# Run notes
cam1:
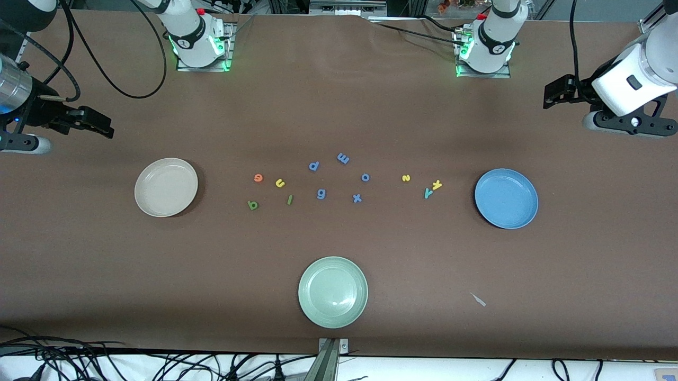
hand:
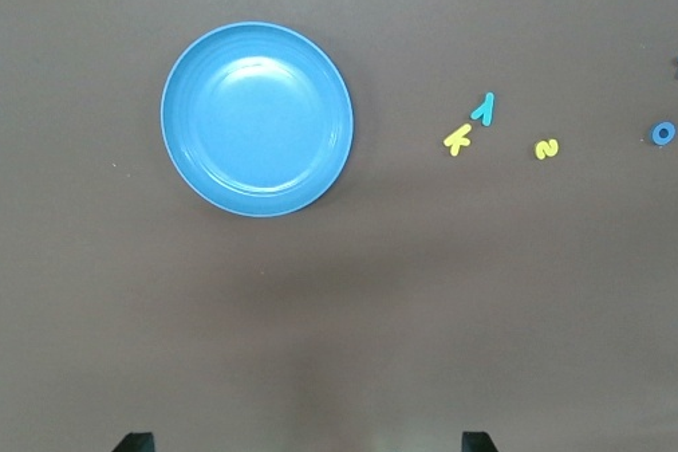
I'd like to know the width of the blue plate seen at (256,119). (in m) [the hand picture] 0.200
